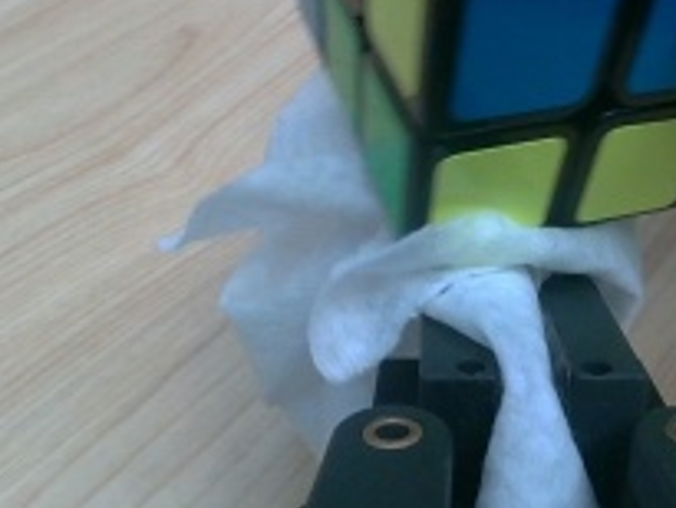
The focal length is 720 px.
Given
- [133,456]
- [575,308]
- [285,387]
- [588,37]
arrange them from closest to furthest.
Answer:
[588,37], [575,308], [285,387], [133,456]

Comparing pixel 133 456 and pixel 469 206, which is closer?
pixel 469 206

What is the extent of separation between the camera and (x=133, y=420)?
159 mm

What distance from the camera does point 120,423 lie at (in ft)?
0.520

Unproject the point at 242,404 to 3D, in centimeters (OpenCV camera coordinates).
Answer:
(-2.0, 3.3, 15.9)

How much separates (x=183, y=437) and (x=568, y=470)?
0.332 ft

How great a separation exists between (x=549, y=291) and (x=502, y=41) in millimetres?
41

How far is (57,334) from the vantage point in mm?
175

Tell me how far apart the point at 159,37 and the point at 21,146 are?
2.35 inches

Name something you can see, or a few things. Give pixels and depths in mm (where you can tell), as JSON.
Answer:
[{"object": "wipe", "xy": [397, 282]}, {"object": "cube", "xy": [529, 41], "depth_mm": 63}]

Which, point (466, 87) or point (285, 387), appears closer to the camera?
point (466, 87)

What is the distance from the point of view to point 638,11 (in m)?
0.063

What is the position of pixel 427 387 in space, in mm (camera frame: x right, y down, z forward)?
(10, 15, 78)

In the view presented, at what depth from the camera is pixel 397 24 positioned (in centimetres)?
6.9

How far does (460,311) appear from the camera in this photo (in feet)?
0.276

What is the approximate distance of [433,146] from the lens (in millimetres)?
71

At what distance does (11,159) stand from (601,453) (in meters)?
0.190

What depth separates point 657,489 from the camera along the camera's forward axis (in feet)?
0.198
